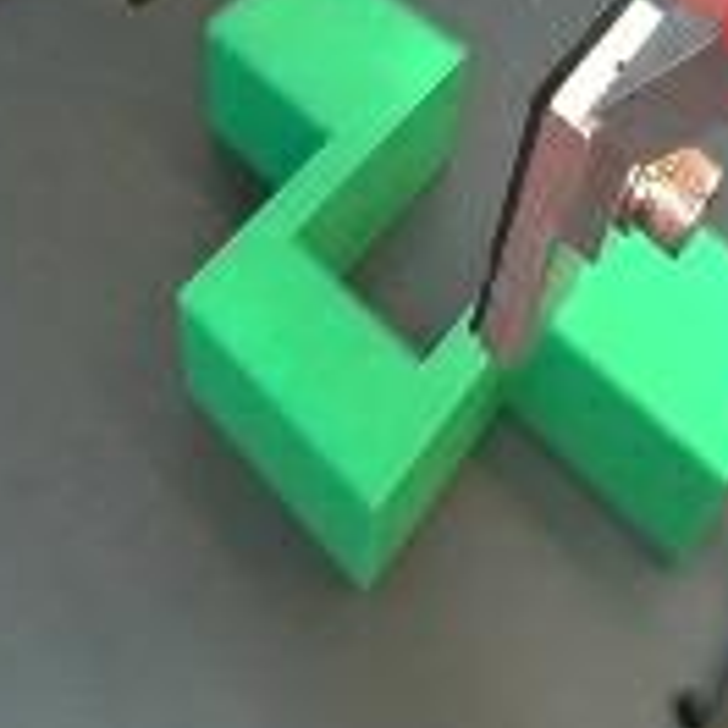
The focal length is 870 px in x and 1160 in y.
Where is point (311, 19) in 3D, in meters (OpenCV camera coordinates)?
(-0.015, -0.074, 0.244)

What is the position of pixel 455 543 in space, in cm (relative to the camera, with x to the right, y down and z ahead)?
(2.1, 3.1, 21.0)

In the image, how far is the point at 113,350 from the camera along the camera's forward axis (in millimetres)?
225

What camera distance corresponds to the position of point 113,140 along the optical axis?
0.258 m

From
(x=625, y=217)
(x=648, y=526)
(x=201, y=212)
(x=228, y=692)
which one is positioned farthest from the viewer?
(x=201, y=212)

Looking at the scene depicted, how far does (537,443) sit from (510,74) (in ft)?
0.343

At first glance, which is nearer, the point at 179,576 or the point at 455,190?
the point at 179,576

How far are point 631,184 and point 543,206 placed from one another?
12mm

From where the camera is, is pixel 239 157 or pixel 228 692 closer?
pixel 228 692

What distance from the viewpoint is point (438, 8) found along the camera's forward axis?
11.66 inches

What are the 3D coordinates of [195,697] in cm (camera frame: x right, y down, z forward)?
(-3.7, 5.4, 18.8)

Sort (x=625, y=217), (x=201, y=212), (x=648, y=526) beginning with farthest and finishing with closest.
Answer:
1. (x=201, y=212)
2. (x=648, y=526)
3. (x=625, y=217)

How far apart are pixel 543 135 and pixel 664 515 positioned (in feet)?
0.364

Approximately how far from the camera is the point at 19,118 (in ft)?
0.850

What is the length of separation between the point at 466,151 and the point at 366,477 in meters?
0.113

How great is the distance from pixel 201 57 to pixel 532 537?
0.155 meters

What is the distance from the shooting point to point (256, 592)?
0.199 m

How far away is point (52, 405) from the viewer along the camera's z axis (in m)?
0.216

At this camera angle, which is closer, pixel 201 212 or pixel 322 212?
pixel 322 212

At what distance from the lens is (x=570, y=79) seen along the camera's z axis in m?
0.115

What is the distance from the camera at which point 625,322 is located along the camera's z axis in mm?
204

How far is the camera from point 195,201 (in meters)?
0.250

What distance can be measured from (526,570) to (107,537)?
9.8 cm
